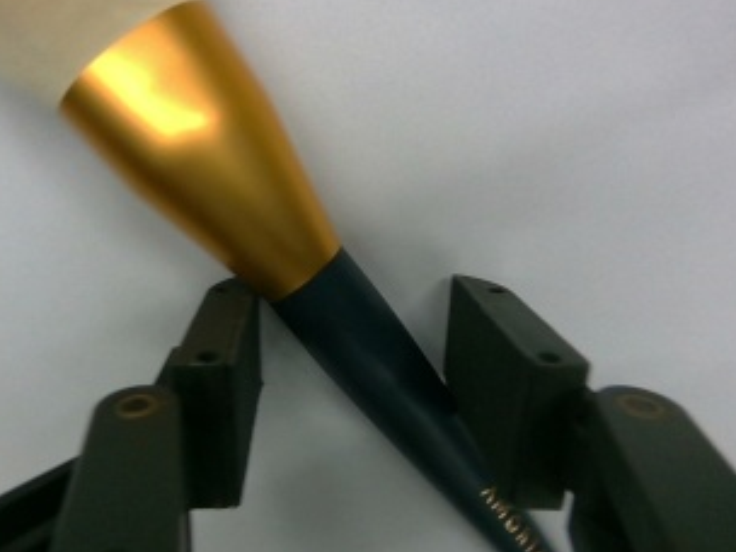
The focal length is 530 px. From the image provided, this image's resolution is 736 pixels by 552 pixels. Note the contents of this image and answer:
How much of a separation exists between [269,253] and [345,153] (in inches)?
1.24

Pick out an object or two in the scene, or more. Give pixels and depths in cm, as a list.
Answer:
- makeup brush (332, 308): 8.3 cm

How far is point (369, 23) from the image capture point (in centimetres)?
9.5

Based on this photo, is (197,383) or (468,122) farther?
(468,122)

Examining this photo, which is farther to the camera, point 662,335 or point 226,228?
point 662,335

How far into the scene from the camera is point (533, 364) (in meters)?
0.070

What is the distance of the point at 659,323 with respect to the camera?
4.55 inches

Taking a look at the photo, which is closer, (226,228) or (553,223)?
(226,228)

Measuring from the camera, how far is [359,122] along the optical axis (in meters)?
0.099

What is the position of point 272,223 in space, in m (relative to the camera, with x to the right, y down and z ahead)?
(-0.014, -0.008, 0.076)

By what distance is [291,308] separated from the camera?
8.3 cm

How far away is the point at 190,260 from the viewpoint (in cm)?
10.0

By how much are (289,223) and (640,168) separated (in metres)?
0.073

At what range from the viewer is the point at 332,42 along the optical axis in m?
0.095

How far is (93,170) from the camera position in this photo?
94mm

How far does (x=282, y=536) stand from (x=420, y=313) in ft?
0.196

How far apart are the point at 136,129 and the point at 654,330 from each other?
107 millimetres

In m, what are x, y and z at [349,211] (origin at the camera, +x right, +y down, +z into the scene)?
(-0.004, -0.012, 0.102)
